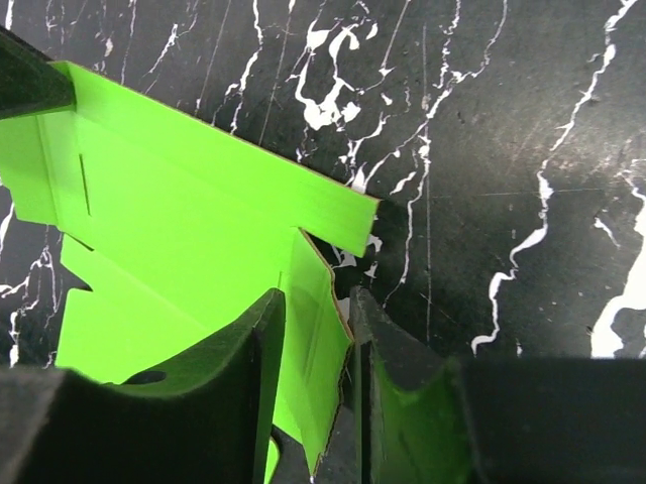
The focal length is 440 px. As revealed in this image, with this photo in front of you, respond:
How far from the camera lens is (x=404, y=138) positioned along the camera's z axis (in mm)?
165

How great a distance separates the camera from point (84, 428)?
1.44 inches

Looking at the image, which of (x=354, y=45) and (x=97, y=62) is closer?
(x=354, y=45)

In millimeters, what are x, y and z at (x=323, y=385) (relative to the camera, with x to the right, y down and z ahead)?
(0, 51, 155)

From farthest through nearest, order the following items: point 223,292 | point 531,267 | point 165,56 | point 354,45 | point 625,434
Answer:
point 165,56, point 223,292, point 354,45, point 531,267, point 625,434

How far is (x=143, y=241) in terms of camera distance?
21.0 centimetres

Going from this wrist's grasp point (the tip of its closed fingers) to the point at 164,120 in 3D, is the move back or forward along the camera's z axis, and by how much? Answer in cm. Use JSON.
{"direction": "forward", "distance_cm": 2.2}

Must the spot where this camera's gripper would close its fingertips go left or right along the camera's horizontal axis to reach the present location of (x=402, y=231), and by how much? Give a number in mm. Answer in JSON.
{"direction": "right", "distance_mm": 34}

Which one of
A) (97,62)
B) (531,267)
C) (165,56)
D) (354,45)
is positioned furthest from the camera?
(97,62)

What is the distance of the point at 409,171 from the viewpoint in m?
0.165

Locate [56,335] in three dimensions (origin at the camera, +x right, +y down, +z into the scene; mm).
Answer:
(-168, 59, 277)

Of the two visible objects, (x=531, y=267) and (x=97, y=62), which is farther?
(x=97, y=62)

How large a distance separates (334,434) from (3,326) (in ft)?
0.833

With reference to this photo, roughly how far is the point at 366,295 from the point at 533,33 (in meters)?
0.102

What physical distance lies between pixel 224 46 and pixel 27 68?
77 millimetres

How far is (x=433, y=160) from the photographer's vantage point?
0.160 meters

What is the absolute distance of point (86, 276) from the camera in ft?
0.816

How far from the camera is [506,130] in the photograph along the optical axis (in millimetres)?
148

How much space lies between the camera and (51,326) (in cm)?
27.9

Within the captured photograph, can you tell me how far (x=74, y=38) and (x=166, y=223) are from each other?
0.134 meters

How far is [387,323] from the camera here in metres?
0.107

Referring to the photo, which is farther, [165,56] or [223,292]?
[165,56]

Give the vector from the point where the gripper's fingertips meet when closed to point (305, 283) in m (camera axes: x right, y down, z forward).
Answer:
(-0.003, -0.004, 0.009)

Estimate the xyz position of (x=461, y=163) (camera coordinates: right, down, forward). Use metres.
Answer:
(0.050, -0.028, 0.156)

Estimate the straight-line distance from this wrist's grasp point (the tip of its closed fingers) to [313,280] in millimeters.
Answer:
7

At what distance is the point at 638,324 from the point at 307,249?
0.360ft

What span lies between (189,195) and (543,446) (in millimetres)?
169
